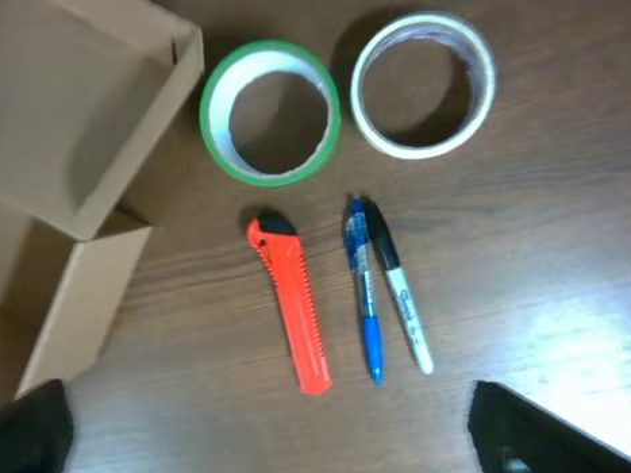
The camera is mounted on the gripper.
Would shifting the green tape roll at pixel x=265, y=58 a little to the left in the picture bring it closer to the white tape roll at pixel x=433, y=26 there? No
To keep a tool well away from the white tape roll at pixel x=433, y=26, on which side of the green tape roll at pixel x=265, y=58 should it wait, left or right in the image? Left
